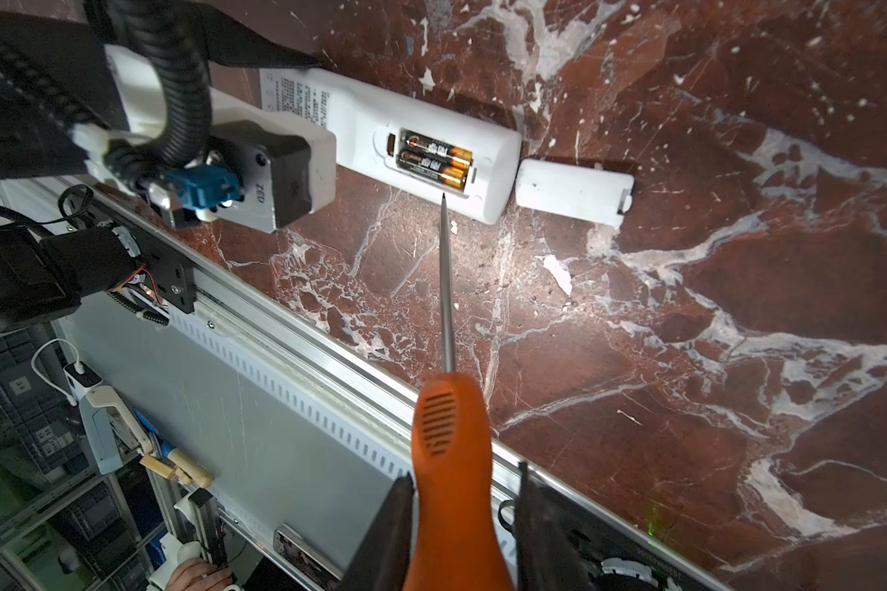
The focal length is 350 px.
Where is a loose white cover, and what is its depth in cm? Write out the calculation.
Position in the image: (573, 192)
Edges: (515, 181), (631, 203)
Size in the image = sqrt((631 - 515)^2 + (203 - 181)^2) = 118 px
Actual size ≈ 6.2 cm
Distance from the camera = focal length * actual size / size in the image = 350 * 6.2 / 118 = 18.4 cm
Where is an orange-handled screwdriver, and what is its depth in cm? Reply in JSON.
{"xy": [452, 438], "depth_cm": 8.7}
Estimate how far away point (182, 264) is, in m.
0.372
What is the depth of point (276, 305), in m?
0.345
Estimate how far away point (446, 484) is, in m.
0.080
